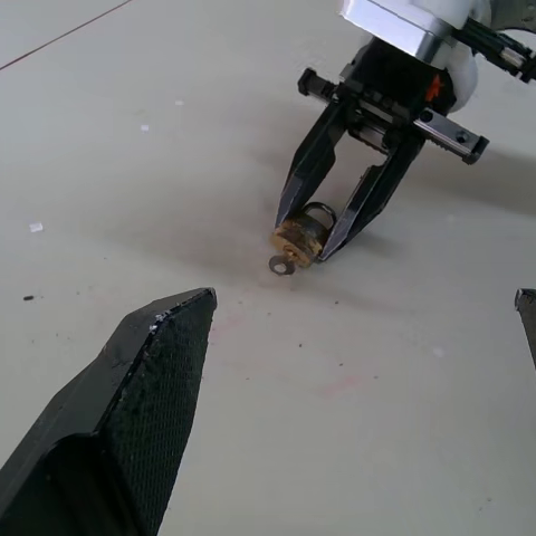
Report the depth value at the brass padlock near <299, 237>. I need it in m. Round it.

Approx. 0.21 meters.

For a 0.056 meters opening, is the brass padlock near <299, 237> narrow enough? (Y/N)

Y.

